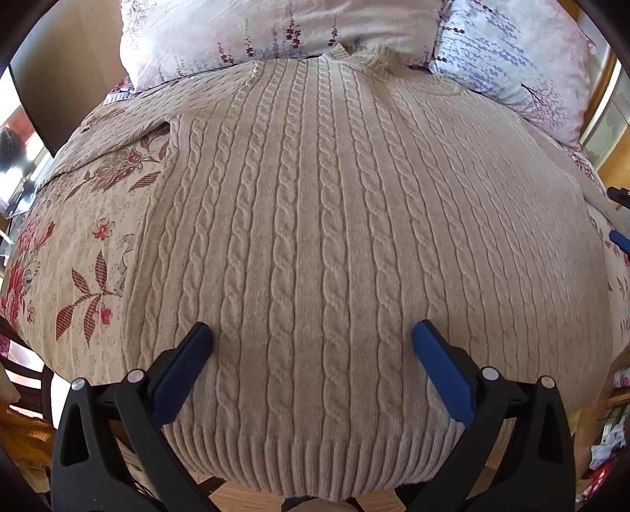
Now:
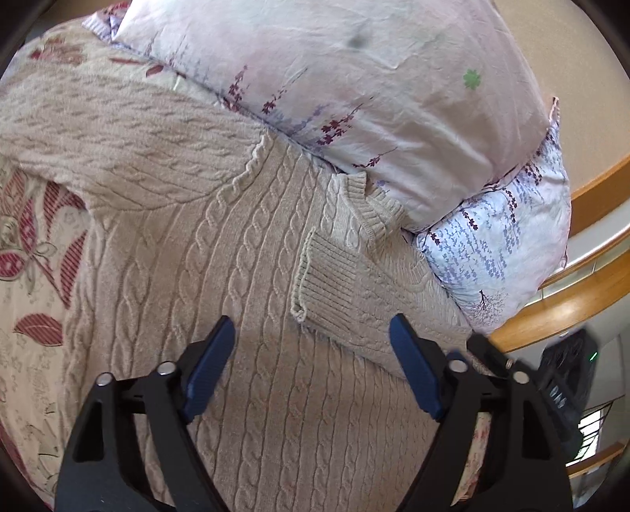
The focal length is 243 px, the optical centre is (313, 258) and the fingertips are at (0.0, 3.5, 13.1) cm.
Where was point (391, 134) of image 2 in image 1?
[324, 11]
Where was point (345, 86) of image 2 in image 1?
[272, 10]
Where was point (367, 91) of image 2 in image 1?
[284, 3]
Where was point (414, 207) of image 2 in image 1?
[395, 42]
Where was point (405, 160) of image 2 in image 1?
[351, 17]
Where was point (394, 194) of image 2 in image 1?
[372, 43]
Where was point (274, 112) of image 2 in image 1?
[256, 52]
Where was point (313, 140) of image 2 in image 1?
[290, 49]
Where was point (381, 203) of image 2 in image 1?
[364, 51]
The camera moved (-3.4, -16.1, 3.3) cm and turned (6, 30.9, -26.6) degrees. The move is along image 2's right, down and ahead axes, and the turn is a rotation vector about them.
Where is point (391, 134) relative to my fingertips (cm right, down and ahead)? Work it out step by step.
Match in image 1: (324, 11)
Lens distortion: too large to triangulate
Estimated depth ≈ 20.1 cm
Right of the camera ≈ 7.4 cm
Down from the camera ≈ -11.7 cm
From the fingertips = (right, down, depth) − fingertips = (7.4, -11.7, 20.1) − (0.0, 3.5, 13.1) = (7.4, -15.2, 7.0) cm
Between the fingers? no
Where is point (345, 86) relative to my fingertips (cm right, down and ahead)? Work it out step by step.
Match in image 1: (272, 10)
Lens distortion: too large to triangulate
Estimated depth ≈ 16.2 cm
Right of the camera ≈ 2.6 cm
Down from the camera ≈ -14.1 cm
From the fingertips = (right, down, depth) − fingertips = (2.6, -14.1, 16.2) − (0.0, 3.5, 13.1) = (2.6, -17.6, 3.1) cm
Between the fingers? no
